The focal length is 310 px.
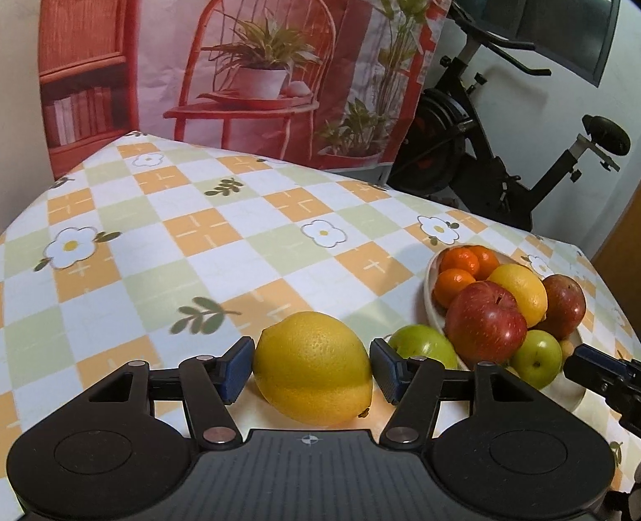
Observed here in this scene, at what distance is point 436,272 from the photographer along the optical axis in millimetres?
258

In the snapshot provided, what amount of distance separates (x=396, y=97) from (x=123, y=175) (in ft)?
3.349

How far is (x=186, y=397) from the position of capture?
0.230ft

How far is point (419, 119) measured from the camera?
120.0 centimetres

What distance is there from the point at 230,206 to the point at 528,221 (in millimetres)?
1161

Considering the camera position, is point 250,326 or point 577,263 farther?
point 577,263

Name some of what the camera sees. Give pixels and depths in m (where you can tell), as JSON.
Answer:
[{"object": "exercise bike", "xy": [489, 180]}, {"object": "green apple", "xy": [421, 347], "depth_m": 0.169}, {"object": "white plate", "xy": [431, 280], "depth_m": 0.249}, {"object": "large yellow lemon", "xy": [313, 368], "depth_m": 0.124}]

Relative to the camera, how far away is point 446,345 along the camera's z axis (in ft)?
0.572

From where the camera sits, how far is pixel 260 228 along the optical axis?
11.06 inches

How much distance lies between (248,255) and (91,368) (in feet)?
0.493

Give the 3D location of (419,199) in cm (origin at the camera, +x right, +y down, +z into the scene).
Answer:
(13.9, -8.6, 41.5)

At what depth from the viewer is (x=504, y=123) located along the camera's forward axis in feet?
3.804

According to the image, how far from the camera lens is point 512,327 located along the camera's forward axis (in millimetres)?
174

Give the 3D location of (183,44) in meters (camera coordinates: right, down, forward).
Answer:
(-0.283, -0.459, 0.489)

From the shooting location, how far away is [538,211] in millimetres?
1187

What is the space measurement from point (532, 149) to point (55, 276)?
156.7cm

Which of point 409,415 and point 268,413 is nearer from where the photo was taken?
point 409,415

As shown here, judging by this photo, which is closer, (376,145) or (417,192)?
(376,145)
